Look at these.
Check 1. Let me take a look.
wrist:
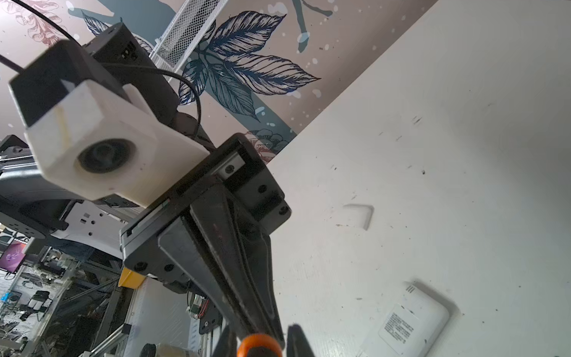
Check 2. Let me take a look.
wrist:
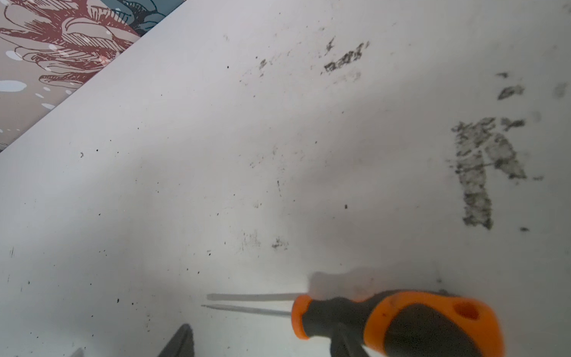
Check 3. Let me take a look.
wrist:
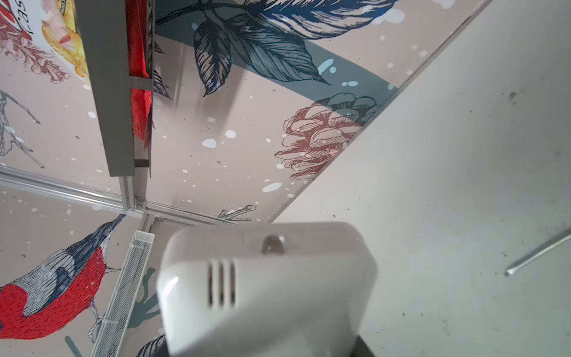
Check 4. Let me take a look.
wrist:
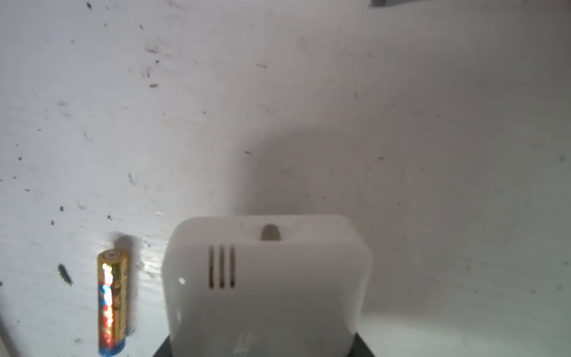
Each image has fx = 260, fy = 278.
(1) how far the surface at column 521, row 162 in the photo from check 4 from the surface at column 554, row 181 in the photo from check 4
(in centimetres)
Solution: 1.3
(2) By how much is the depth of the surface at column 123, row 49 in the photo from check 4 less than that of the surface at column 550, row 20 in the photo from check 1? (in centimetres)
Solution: 30.2
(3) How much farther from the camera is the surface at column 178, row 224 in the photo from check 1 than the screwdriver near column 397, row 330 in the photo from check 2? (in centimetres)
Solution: 3.2
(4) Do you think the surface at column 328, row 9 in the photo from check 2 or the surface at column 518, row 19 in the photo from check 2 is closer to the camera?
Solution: surface at column 518, row 19 in the photo from check 2
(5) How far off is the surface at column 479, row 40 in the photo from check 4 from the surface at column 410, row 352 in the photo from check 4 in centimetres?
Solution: 11.0
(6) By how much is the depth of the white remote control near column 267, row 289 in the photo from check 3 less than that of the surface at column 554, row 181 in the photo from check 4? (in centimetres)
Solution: 3.7
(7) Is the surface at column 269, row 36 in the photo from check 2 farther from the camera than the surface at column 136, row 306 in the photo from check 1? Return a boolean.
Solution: False
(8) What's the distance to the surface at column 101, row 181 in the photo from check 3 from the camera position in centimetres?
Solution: 69.5
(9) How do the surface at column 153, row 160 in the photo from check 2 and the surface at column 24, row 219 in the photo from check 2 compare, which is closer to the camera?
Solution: surface at column 153, row 160 in the photo from check 2
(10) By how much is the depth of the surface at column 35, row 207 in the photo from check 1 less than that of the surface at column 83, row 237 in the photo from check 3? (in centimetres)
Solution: 34.4
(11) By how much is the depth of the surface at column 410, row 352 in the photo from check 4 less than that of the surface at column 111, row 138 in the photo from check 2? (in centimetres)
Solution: 17.6
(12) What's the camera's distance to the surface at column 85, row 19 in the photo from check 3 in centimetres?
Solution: 20.1
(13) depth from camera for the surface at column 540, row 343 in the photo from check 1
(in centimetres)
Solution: 23.5
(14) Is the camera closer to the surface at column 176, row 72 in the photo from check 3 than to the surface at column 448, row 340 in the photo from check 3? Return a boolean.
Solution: False
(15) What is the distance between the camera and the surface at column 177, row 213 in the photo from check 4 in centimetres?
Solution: 9.4
